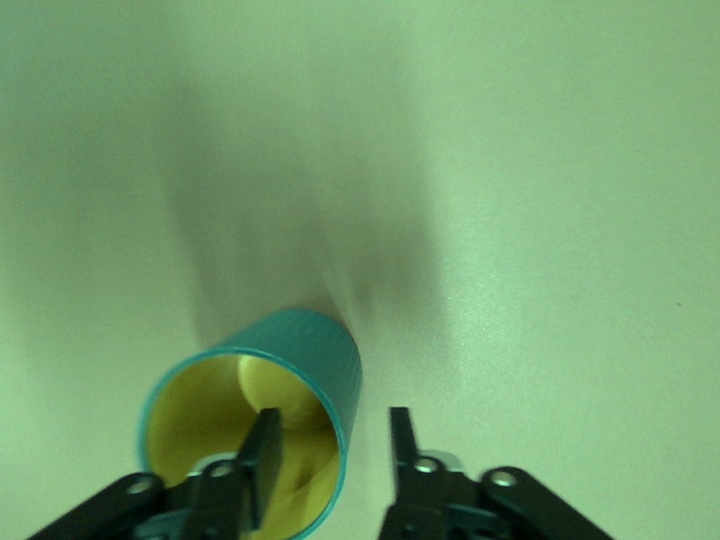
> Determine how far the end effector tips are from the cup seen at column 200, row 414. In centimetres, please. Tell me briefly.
Around 7.6 cm, I'd say.
